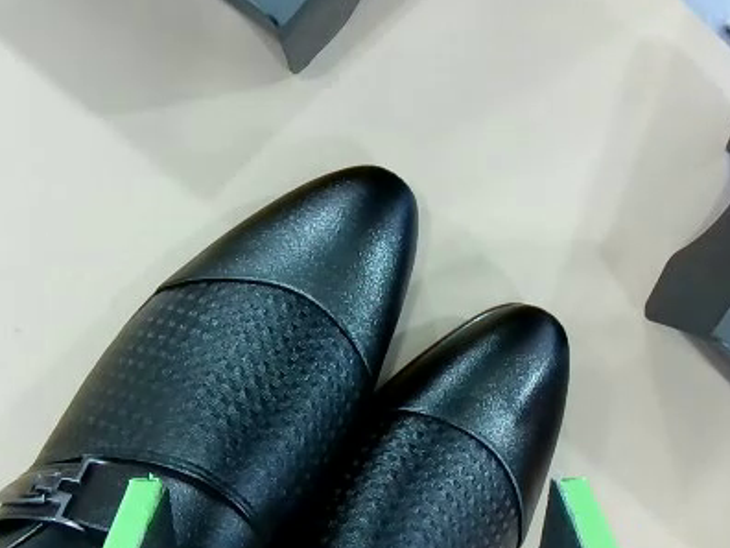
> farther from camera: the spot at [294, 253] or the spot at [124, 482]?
The spot at [294, 253]
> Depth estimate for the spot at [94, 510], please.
Around 15.0 centimeters
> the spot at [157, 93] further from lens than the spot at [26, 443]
Yes
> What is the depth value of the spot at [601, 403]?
Around 28.6 centimeters
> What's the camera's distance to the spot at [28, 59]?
Around 26.2 centimeters
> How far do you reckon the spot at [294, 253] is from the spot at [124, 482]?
Around 9.8 centimeters
